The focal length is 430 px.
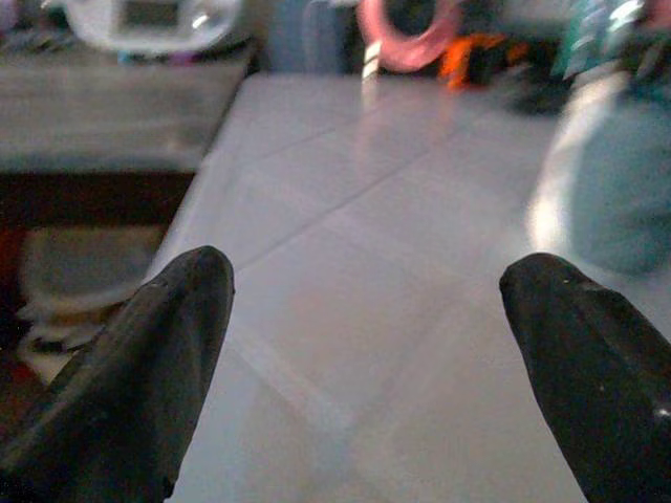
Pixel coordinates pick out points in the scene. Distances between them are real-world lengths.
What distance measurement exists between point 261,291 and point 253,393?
0.201ft

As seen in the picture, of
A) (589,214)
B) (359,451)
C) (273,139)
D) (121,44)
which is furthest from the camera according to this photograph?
(121,44)

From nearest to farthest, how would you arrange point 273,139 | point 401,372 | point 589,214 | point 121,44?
point 401,372 → point 589,214 → point 273,139 → point 121,44

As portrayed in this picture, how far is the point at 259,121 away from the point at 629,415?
17.63 inches

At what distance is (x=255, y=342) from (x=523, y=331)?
0.390 feet

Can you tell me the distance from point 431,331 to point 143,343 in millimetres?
146

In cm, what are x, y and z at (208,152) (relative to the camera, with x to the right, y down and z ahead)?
(-11.3, -8.4, 38.6)

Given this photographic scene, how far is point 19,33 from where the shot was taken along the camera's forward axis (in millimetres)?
795

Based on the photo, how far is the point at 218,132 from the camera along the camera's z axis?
428 millimetres

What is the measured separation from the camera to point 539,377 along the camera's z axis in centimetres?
8.4

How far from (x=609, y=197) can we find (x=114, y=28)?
2.437ft

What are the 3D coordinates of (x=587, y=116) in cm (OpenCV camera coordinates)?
(11.9, -6.0, 19.7)

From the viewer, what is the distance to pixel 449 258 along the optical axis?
238 mm

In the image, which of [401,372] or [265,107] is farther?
[265,107]

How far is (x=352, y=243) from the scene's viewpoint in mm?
251

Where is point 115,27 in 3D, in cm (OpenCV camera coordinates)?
(-34.2, -34.3, 67.4)

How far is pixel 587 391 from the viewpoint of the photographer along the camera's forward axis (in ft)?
0.228

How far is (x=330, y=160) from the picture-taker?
1.197ft

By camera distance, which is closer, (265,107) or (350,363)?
(350,363)

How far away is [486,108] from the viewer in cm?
51.6

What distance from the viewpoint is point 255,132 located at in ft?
1.409

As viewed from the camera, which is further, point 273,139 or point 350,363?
point 273,139

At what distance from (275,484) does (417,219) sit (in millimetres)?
187
